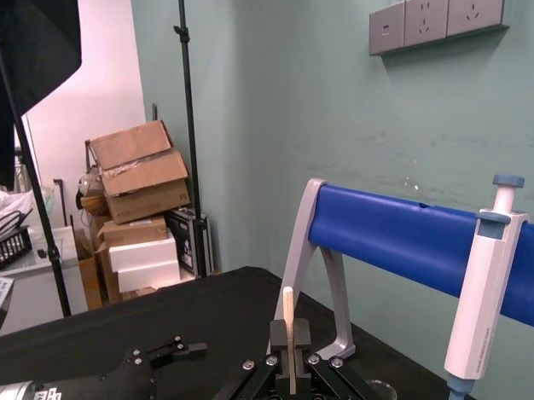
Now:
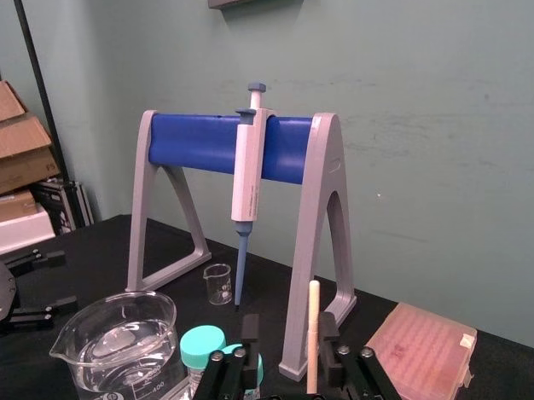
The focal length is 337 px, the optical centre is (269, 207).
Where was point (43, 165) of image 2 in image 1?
[178, 195]
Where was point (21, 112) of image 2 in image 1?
[168, 147]
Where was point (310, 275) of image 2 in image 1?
out of view
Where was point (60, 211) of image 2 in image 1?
[185, 239]
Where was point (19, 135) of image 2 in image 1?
[163, 167]
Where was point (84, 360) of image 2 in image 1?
out of view
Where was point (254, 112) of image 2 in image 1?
[507, 220]
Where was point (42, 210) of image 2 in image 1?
[170, 236]
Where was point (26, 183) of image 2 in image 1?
[161, 210]
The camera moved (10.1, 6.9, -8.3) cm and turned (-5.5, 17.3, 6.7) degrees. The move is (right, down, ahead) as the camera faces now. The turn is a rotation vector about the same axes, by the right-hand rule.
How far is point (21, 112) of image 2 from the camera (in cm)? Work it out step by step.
Match in image 1: (168, 147)
Lens distortion: small
Without the rotation = (168, 147) rotated by (5.5, -17.3, -6.7) degrees = (28, 121)
Parallax in y = 121 - 112 = 9 px, too small to triangulate
Estimated depth: about 152.2 cm
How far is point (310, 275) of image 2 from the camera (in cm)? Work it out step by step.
Match in image 1: out of view, so can't triangulate
Estimated depth: about 34.1 cm
